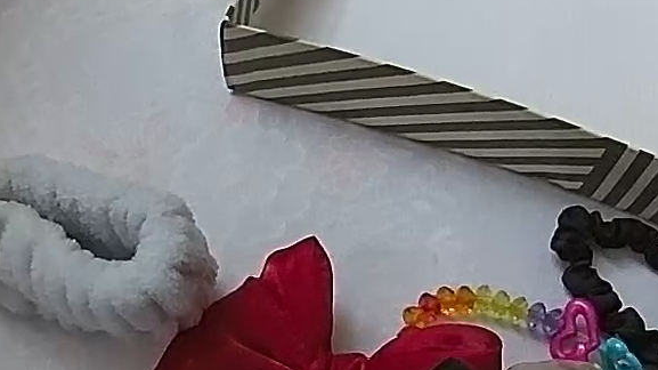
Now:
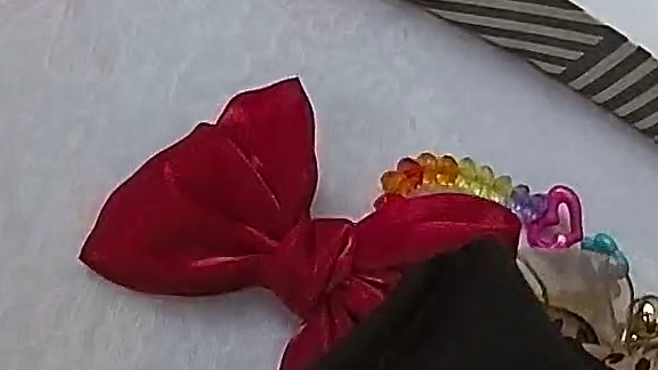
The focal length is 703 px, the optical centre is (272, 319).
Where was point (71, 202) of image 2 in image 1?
[138, 355]
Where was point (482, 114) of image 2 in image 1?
[501, 241]
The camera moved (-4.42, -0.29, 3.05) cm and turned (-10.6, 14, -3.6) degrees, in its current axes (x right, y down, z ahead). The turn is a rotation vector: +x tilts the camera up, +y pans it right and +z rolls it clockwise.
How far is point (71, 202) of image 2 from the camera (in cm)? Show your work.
Same point in image 1: (138, 355)
Lens distortion: too large to triangulate
Depth by eye ≈ 17.5 cm
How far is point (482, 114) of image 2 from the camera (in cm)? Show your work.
Same point in image 1: (501, 241)
Lens distortion: too large to triangulate
Depth by eye ≈ 21.9 cm
